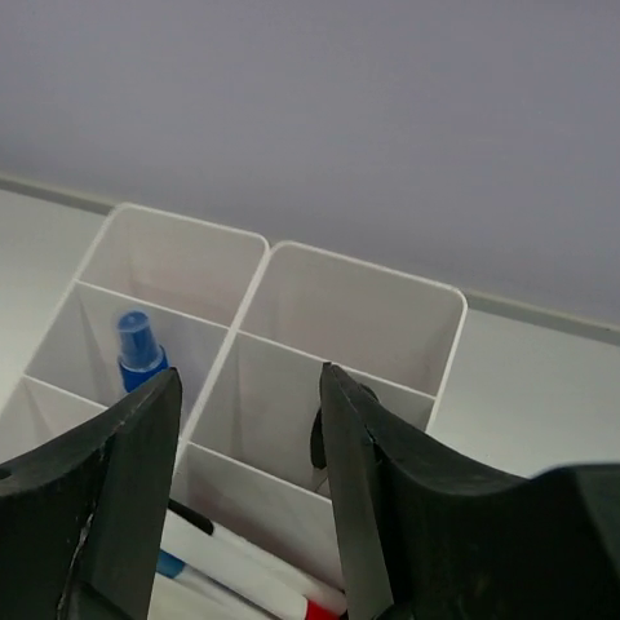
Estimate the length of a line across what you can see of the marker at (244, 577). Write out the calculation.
True span ≈ 1.6 cm
Edge pixels: (236, 592), (255, 561)
Span in pixels = √((255 - 236)² + (592 - 561)²) = 36 px
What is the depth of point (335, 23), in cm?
35.3
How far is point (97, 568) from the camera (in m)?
0.078
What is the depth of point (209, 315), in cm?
31.0
